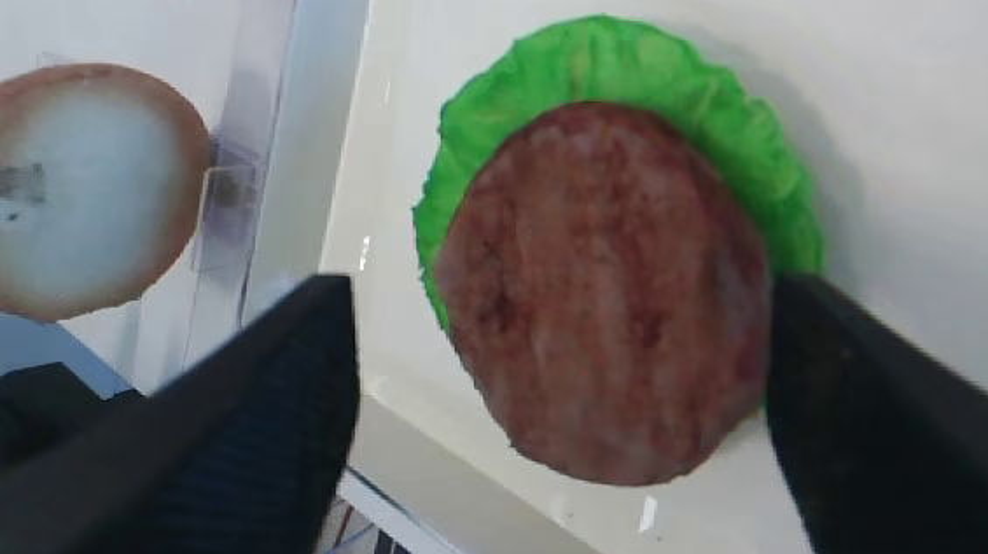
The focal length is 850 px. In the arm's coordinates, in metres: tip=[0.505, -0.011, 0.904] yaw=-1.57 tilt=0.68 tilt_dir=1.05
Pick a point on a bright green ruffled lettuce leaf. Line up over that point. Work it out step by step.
Bright green ruffled lettuce leaf: pixel (591, 58)
Where the gripper would land: (790, 243)
Error right in the image ≈ -0.055 m
Error up in the image ≈ 0.044 m
Image right, in the arm's axes = (cos(yaw), sin(yaw)) = (cos(-1.57), sin(-1.57)) = (0.001, -1.000)
Image up, in the arm's axes = (-sin(yaw), cos(yaw)) = (1.000, 0.001)
Move = error right × image right + error up × image up = -0.055 × (0.001, -1.000) + 0.044 × (1.000, 0.001) = (0.044, 0.055) m
New position = tip + move = (0.505, -0.011) + (0.044, 0.055) = (0.549, 0.044) m
Length of the move = √(0.044² + 0.055²) = 0.070 m
Already lined up (within 0.02 m)? 0.070 ≥ 0.02, so no
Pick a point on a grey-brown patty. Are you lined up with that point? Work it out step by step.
Grey-brown patty: pixel (604, 271)
Where the gripper would land: (790, 243)
Error right in the image ≈ -0.035 m
Error up in the image ≈ -0.007 m
Image right, in the arm's axes = (cos(yaw), sin(yaw)) = (cos(-1.57), sin(-1.57)) = (0.001, -1.000)
Image up, in the arm's axes = (-sin(yaw), cos(yaw)) = (1.000, 0.001)
Move = error right × image right + error up × image up = -0.035 × (0.001, -1.000) + (-0.007) × (1.000, 0.001) = (-0.007, 0.035) m
New position = tip + move = (0.505, -0.011) + (-0.007, 0.035) = (0.498, 0.024) m
Length of the move = √((-0.007)² + 0.035²) = 0.036 m
Lined up (within 0.02 m)? 0.036 ≥ 0.02, so no
